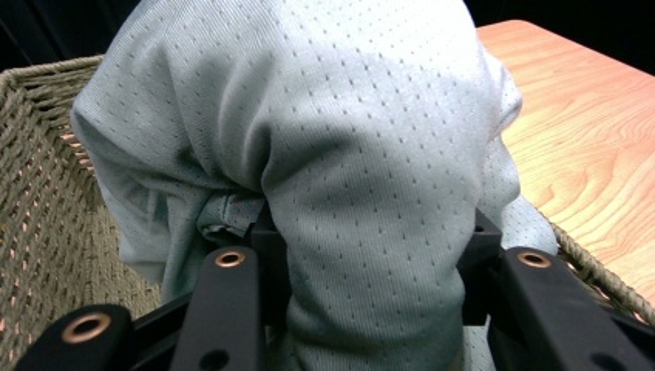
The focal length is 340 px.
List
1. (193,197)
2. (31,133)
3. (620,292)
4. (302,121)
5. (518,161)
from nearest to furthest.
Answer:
(302,121) → (193,197) → (620,292) → (31,133) → (518,161)

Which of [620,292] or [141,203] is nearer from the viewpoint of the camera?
[141,203]

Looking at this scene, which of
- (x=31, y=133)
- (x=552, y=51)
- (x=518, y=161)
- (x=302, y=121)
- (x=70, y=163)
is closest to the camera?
(x=302, y=121)

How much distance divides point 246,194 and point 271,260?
2.0 cm

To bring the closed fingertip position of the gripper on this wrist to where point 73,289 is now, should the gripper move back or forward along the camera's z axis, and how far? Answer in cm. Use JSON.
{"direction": "forward", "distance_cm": 12.0}

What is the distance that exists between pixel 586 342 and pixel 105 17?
2058 mm

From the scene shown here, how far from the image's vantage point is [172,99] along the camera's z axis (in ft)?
0.24

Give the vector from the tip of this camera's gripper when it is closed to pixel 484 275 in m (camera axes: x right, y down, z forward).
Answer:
(0.027, 0.014, -0.036)

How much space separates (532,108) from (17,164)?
518 millimetres

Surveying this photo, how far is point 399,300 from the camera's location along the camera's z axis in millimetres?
66

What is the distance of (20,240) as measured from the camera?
0.656 feet

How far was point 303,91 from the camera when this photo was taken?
0.198 ft

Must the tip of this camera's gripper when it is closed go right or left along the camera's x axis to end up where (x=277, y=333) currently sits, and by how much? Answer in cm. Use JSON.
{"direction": "left", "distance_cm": 2.2}

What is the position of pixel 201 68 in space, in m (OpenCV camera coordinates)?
(-0.025, -0.023, 0.067)

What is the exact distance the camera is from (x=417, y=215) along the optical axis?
63 millimetres

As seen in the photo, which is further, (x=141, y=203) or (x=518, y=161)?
(x=518, y=161)

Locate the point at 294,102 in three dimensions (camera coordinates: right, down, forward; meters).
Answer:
(-0.006, -0.015, 0.061)

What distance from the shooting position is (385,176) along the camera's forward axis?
0.06m

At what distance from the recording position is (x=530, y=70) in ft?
1.63

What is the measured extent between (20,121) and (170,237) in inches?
9.29

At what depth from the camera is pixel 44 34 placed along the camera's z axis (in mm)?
1092

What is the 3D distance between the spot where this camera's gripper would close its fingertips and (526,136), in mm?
359

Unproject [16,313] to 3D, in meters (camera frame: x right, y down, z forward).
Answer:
(-0.164, 0.067, 0.176)

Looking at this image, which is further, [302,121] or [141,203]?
[141,203]

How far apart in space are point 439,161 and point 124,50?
0.07 m

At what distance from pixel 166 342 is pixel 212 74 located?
5.3 cm

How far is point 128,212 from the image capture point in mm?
92
